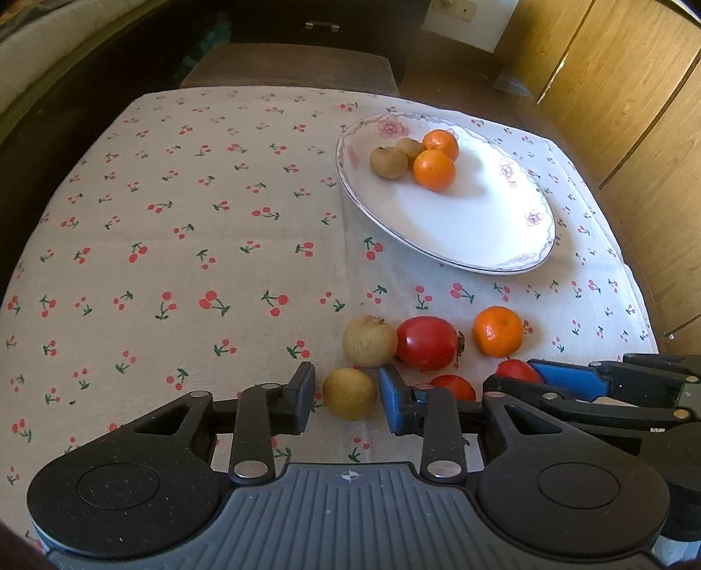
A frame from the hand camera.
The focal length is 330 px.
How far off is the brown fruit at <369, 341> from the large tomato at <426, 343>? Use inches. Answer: approximately 1.2 inches
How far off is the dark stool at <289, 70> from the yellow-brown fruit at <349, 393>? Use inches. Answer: approximately 15.6 inches
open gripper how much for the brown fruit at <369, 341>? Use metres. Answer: approximately 0.029 metres
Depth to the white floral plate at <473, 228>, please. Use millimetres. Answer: approximately 246 millimetres
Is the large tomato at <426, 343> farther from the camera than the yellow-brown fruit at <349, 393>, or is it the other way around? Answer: the large tomato
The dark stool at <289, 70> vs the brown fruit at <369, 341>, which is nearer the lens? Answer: the brown fruit
